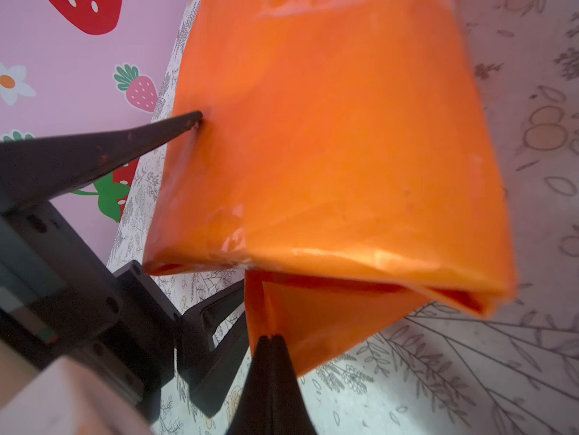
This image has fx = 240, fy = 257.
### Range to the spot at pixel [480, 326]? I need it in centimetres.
9.9 centimeters

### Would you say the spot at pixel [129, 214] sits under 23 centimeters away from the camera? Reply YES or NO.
NO

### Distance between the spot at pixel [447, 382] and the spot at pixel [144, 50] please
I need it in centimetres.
65.0 centimeters

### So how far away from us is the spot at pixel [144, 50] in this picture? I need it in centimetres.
47.8 centimeters

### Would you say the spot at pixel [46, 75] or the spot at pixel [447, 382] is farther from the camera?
the spot at pixel [46, 75]

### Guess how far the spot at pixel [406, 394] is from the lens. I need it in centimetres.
11.0 centimeters

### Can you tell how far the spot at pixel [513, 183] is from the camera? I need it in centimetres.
10.0 centimeters

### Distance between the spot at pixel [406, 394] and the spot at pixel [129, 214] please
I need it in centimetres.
50.1 centimeters

